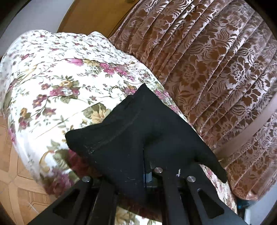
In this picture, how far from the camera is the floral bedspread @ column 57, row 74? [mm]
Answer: approximately 155 millimetres
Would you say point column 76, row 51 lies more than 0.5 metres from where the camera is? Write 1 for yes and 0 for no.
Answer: 0
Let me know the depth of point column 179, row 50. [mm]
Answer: approximately 434 millimetres
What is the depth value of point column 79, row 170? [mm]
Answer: approximately 110 millimetres
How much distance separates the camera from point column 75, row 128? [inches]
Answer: approximately 5.4 inches
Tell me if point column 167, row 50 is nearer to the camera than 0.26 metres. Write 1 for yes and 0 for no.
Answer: 0
